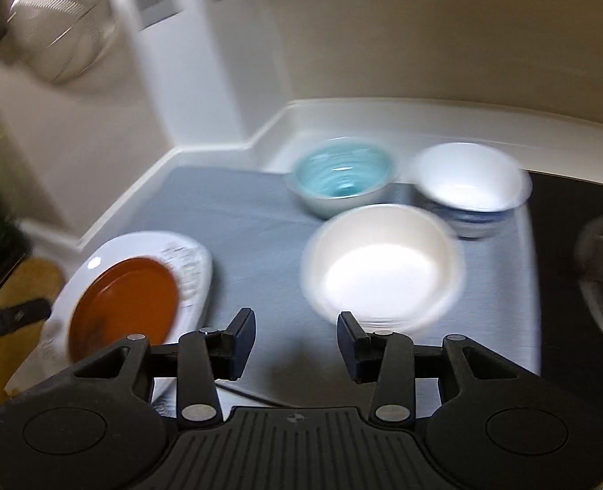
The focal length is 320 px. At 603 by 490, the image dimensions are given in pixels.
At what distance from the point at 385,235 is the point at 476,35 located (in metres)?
0.327

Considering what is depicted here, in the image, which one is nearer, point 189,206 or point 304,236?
point 304,236

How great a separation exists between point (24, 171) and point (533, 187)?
655 millimetres

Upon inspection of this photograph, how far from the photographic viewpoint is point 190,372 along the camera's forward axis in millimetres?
71

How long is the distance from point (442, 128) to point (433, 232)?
0.903 feet

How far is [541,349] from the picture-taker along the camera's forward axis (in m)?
0.204

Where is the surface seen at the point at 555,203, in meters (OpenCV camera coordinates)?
(0.306, -0.048, 0.308)

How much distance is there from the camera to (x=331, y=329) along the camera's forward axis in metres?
0.274

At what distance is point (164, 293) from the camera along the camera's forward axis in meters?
0.315

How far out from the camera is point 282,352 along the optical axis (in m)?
0.268

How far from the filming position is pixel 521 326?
8.21 inches

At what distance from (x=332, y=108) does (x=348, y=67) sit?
75 mm

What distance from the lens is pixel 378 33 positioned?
39.6 centimetres

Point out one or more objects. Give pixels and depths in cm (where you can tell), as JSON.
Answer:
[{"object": "metal mesh strainer", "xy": [58, 29]}, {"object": "grey mat", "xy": [229, 209], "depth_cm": 41.9}, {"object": "white tabletop", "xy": [335, 121], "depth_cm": 51.7}]

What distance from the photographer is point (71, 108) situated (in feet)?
1.074

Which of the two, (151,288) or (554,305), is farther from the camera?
(151,288)

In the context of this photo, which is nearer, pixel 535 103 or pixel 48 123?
pixel 48 123

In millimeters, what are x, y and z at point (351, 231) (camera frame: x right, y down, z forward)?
(44, -12, 292)
